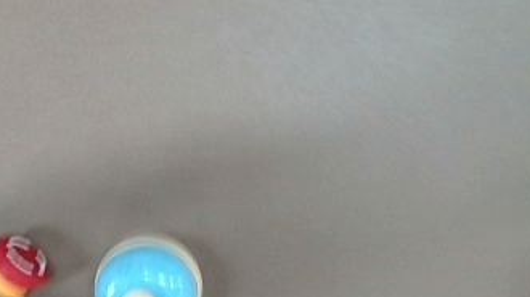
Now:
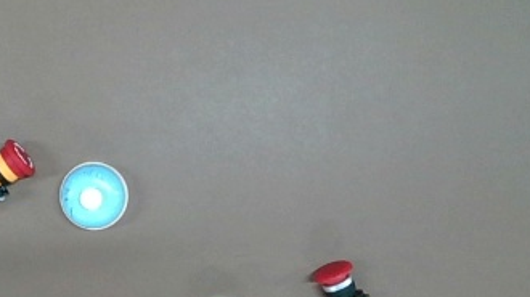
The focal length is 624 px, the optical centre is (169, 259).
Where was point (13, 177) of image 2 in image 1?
[16, 296]
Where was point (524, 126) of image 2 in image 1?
out of view
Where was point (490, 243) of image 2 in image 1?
out of view
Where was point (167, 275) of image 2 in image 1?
out of view
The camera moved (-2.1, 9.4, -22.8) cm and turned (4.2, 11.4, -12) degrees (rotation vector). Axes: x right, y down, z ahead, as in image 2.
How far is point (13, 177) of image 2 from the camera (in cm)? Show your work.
Match in image 1: (16, 296)
Lens distortion: small
Corrected for the turn = (16, 296) rotated by (-4.2, -11.4, 12) degrees = (-135, 297)
Disparity in x = -135 - 13 = -148 px
Pixels from centre = -135 - 169 = -304 px
Depth = (focal length · move right - pixels from centre · move ahead) / disparity = (624 · (-2.1) - (-304) · (-22.8)) / (-148) = (-1310.4 - 6931.2) / (-148) = -8241.6 / (-148) = 55.7 cm
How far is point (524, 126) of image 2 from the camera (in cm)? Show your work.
Match in image 1: out of view, so can't triangulate
Depth ≈ 59.4 cm
